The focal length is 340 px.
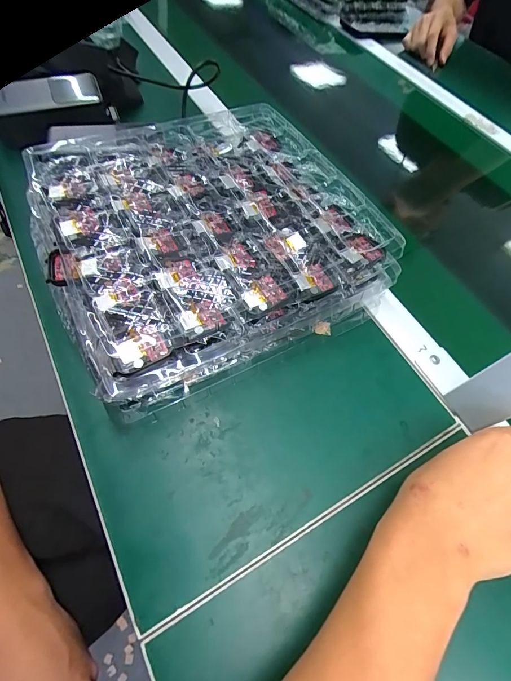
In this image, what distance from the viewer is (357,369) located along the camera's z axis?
331mm

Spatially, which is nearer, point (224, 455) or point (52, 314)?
point (224, 455)

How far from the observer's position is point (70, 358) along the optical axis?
0.999 ft

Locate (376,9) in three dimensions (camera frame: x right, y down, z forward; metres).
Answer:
(0.278, -0.760, 0.784)

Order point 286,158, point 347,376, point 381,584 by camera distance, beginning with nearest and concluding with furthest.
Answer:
point 381,584 < point 347,376 < point 286,158

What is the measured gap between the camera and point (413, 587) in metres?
0.199

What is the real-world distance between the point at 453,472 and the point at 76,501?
32.7 cm

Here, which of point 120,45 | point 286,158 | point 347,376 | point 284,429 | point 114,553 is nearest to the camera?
point 114,553

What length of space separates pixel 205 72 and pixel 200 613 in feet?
1.956

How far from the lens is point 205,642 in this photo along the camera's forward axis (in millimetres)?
219

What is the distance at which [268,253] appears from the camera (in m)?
0.308

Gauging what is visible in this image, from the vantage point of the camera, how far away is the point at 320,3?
0.732m

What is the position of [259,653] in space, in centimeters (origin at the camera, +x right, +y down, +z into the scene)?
(0.3, 20.0, 21.8)

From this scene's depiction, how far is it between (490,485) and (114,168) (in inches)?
16.10

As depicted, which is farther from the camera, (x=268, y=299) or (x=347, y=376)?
(x=347, y=376)

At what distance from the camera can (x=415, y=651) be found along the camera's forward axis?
184 millimetres

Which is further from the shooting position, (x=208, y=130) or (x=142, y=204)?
(x=208, y=130)

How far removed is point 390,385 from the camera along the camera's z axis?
1.078 ft

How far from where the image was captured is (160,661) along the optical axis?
21.3cm

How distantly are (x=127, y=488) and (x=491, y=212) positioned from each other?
1.151m

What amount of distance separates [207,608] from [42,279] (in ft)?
1.046

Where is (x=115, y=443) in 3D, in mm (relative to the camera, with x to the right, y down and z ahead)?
(-114, 84, 277)

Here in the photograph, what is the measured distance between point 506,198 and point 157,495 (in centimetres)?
106.9
